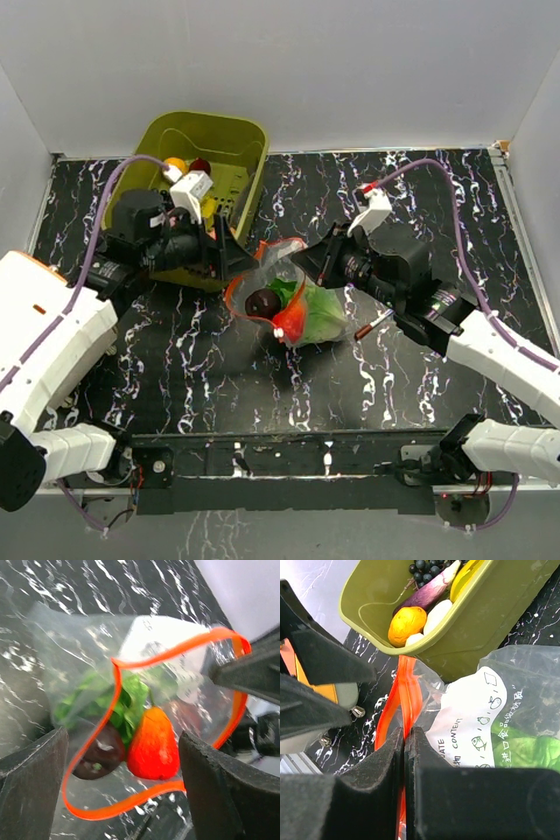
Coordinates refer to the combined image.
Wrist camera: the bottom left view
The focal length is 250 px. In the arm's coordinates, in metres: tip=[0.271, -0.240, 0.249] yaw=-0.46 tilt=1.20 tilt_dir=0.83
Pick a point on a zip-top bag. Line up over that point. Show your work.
Zip-top bag: pixel (57, 647)
Going straight down, the gripper lands at: (21, 749)
Error right in the image ~ 0.039 m
Error up in the image ~ 0.158 m
Image right, in the arm's axes = (cos(yaw), sin(yaw)) = (cos(-0.46), sin(-0.46)) = (0.896, -0.444)
Image up, in the arm's axes = (-sin(yaw), cos(yaw)) = (0.444, 0.896)
Move = error right * image right + error up * image up = 0.039 * (0.896, -0.444) + 0.158 * (0.444, 0.896) = (0.105, 0.124) m
Target = tip + move = (0.271, -0.240) + (0.105, 0.124) = (0.376, -0.116) m
Distance to move = sqrt(0.105**2 + 0.124**2) = 0.162 m
Lined up before the move (within 0.02 m)? 0.162 >= 0.02, so no
